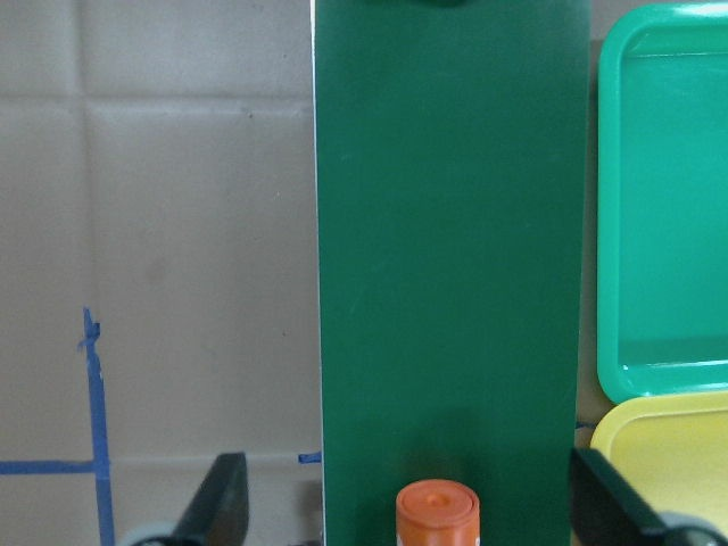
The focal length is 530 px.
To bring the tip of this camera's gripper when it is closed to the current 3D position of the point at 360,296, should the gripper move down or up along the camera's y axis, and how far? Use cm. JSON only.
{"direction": "up", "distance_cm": 4.5}

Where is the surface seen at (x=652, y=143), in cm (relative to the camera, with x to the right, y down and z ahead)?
(19.2, -8.6, 35.8)

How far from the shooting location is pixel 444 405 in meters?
0.30

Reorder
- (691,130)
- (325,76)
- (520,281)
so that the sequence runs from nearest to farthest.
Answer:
(325,76), (520,281), (691,130)

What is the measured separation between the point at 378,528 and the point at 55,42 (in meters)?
0.36

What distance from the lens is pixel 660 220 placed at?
0.36 m

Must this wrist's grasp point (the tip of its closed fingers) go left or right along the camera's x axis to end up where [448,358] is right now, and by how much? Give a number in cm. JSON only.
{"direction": "right", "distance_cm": 3.3}

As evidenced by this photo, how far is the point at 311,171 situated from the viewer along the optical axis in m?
0.35

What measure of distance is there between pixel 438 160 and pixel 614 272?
14.9 centimetres

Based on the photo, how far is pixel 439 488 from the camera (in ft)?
0.96

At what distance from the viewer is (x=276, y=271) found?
0.36 m

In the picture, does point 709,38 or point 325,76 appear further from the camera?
point 709,38

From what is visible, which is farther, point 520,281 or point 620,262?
point 620,262

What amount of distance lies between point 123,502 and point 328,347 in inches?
8.26

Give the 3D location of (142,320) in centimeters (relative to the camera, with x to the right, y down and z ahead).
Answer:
(-15.5, 3.4, 35.6)

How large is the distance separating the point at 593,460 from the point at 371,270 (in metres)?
0.17

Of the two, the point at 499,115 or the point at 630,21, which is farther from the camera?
the point at 630,21

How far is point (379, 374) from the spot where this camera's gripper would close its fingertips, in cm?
13.6

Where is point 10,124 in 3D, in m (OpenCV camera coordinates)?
(-0.233, -0.094, 0.338)

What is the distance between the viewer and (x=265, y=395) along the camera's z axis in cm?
36.6

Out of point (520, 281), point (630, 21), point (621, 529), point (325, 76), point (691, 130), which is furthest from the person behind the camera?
point (691, 130)

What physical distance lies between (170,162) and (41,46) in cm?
10.7

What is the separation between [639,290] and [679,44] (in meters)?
0.17

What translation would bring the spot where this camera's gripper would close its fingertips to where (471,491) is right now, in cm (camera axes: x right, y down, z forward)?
(4.5, 6.3, 13.1)

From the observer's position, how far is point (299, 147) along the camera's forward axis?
1.139 ft

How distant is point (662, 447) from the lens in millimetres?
384

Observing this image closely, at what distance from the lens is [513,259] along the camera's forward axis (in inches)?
11.53
